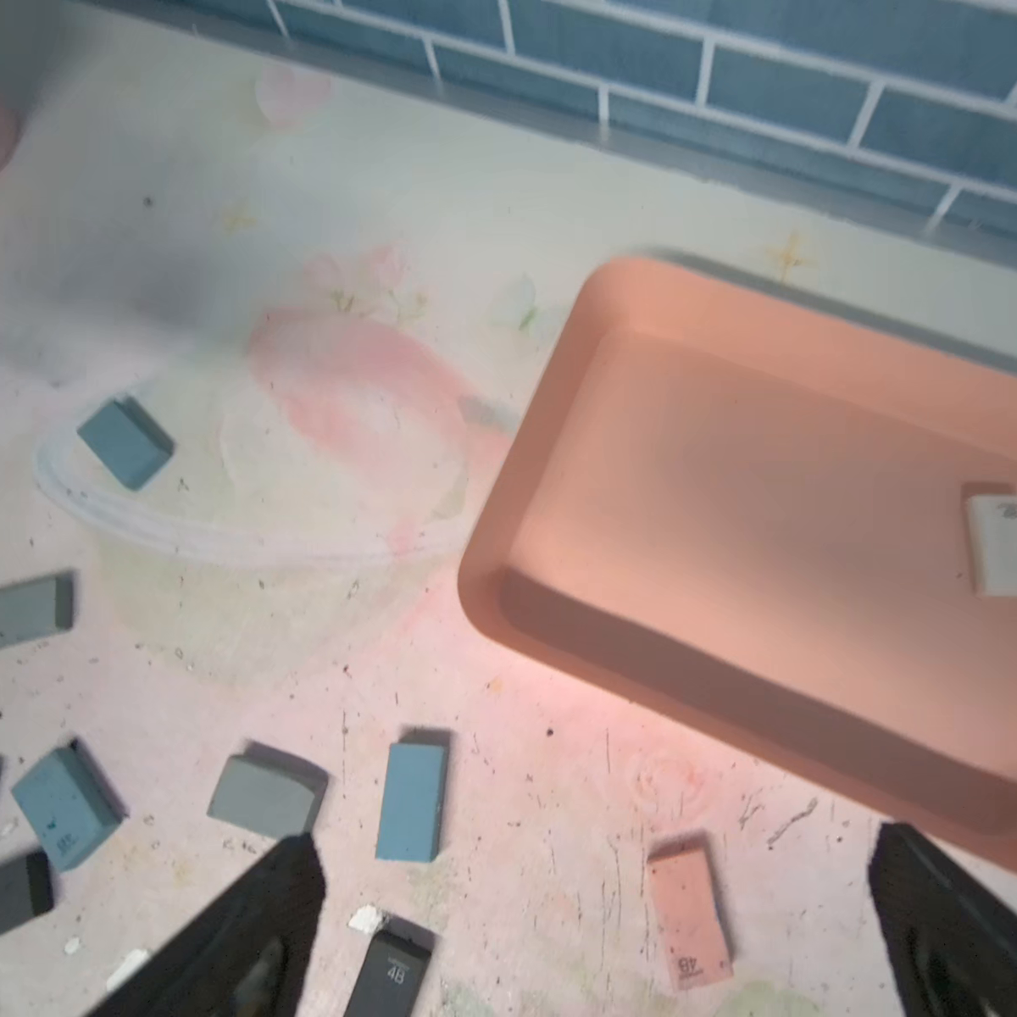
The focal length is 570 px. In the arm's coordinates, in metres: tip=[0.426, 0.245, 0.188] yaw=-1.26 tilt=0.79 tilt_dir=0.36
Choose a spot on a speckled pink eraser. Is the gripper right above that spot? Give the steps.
Speckled pink eraser: pixel (679, 874)
Going straight down, the gripper lands at: (600, 777)
Error right in the image ≈ 0.033 m
Error up in the image ≈ -0.034 m
Image right, in the arm's axes = (cos(yaw), sin(yaw)) = (cos(-1.26), sin(-1.26)) = (0.306, -0.952)
Image up, in the arm's axes = (-sin(yaw), cos(yaw)) = (0.952, 0.306)
Move = error right × image right + error up × image up = 0.033 × (0.306, -0.952) + (-0.034) × (0.952, 0.306) = (-0.022, -0.042) m
Target = tip + move = (0.426, 0.245) + (-0.022, -0.042) = (0.404, 0.203) m
Distance to move = √((-0.022)² + (-0.042)²) = 0.047 m
Lined up (within 0.02 m)? 0.047 ≥ 0.02, so no
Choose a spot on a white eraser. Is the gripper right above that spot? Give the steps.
White eraser: pixel (1001, 524)
Going straight down, the gripper lands at: (600, 777)
Error right in the image ≈ 0.194 m
Error up in the image ≈ 0.109 m
Image right, in the arm's axes = (cos(yaw), sin(yaw)) = (cos(-1.26), sin(-1.26)) = (0.306, -0.952)
Image up, in the arm's axes = (-sin(yaw), cos(yaw)) = (0.952, 0.306)
Move = error right × image right + error up × image up = 0.194 × (0.306, -0.952) + 0.109 × (0.952, 0.306) = (0.163, -0.151) m
Target = tip + move = (0.426, 0.245) + (0.163, -0.151) = (0.589, 0.094) m
Distance to move = √(0.163² + (-0.151)²) = 0.222 m
Lined up (within 0.02 m)? 0.222 ≥ 0.02, so no
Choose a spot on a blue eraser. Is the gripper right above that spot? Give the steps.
Blue eraser: pixel (63, 803)
Going straight down, the gripper lands at: (600, 777)
Error right in the image ≈ -0.241 m
Error up in the image ≈ -0.013 m
Image right, in the arm's axes = (cos(yaw), sin(yaw)) = (cos(-1.26), sin(-1.26)) = (0.306, -0.952)
Image up, in the arm's axes = (-sin(yaw), cos(yaw)) = (0.952, 0.306)
Move = error right × image right + error up × image up = -0.241 × (0.306, -0.952) + (-0.013) × (0.952, 0.306) = (-0.086, 0.225) m
Target = tip + move = (0.426, 0.245) + (-0.086, 0.225) = (0.340, 0.470) m
Distance to move = √((-0.086)² + 0.225²) = 0.241 m
Lined up (within 0.02 m)? 0.241 ≥ 0.02, so no
